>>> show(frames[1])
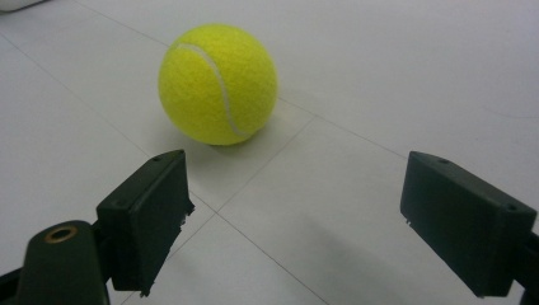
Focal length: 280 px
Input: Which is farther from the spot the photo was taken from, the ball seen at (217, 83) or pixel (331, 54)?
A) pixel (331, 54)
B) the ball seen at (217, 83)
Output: A
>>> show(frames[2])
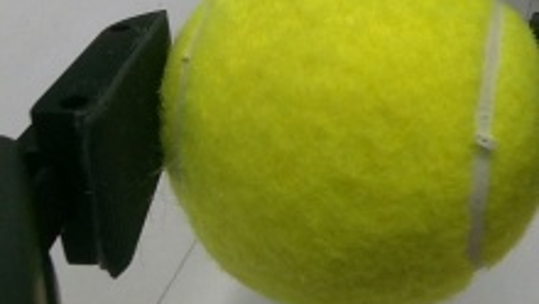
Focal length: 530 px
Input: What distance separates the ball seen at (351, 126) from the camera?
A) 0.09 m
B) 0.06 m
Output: B
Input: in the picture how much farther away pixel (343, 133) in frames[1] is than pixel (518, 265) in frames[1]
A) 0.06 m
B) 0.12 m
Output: B
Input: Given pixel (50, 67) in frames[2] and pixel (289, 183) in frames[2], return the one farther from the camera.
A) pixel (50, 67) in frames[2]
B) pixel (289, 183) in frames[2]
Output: A
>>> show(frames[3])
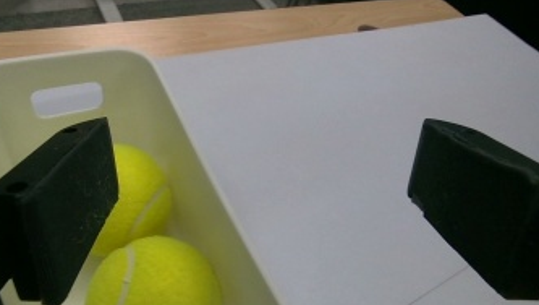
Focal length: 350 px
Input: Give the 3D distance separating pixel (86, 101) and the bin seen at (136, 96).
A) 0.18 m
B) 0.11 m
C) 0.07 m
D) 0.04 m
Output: B
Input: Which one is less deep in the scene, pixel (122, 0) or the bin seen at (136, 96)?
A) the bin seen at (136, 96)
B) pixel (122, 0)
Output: A
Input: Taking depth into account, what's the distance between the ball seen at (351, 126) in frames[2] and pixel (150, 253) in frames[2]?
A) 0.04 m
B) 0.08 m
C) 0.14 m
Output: C
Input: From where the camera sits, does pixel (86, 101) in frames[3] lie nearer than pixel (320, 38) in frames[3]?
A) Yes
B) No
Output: A
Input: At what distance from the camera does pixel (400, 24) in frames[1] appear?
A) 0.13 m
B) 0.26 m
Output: B
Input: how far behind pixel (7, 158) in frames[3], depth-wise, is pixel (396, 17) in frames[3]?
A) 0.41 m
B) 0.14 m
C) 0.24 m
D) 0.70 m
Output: A
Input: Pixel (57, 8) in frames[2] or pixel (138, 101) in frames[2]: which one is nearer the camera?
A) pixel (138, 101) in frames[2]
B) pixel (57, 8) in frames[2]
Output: A
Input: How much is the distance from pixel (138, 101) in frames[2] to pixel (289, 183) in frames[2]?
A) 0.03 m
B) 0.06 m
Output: A
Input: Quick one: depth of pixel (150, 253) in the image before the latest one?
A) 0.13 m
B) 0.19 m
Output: B
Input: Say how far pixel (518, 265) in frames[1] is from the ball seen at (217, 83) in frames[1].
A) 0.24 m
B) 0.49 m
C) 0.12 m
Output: C
